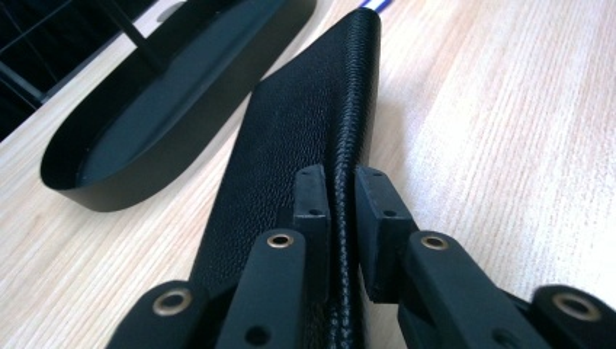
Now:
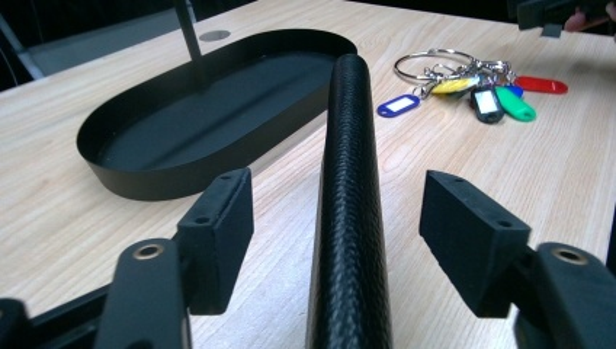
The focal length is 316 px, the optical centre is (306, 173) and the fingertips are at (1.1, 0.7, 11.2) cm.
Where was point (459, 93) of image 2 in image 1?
out of view
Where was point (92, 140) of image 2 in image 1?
[60, 165]
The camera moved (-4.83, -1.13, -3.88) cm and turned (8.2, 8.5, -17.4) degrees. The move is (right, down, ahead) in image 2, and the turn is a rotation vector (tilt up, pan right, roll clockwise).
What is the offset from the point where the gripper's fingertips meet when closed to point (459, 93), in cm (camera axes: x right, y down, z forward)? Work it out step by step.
Match in image 1: out of view, so can't triangulate
Depth: about 31.6 cm
Right of the camera: about 15.5 cm
Down from the camera: about -8.1 cm
From the fingertips = (right, down, depth) - fingertips = (15.5, -8.1, 31.6) - (1.1, 0.7, 11.2) = (14.4, -8.8, 20.4) cm
Between the fingers? no
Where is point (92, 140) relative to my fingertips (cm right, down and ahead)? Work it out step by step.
Match in image 1: (60, 165)
Lens distortion: small
Without the rotation = (60, 165) rotated by (-8.2, -8.5, 17.4) degrees = (-12, 121)
Disparity in x = -12 - 92 = -104 px
Pixels from centre = -12 - 306 = -318 px
Depth = (focal length * move right - pixels from centre * move ahead) / disparity = (316 * (-4.83) - (-318) * (-3.88)) / (-104) = (-1526.28 - 1233.84) / (-104) = -2760.12 / (-104) = 26.5 cm
Right of the camera: about -18.2 cm
Down from the camera: about -2.9 cm
From the fingertips = (right, down, depth) - fingertips = (-18.2, -2.9, 26.5) - (1.1, 0.7, 11.2) = (-19.3, -3.6, 15.3) cm
Between the fingers? no
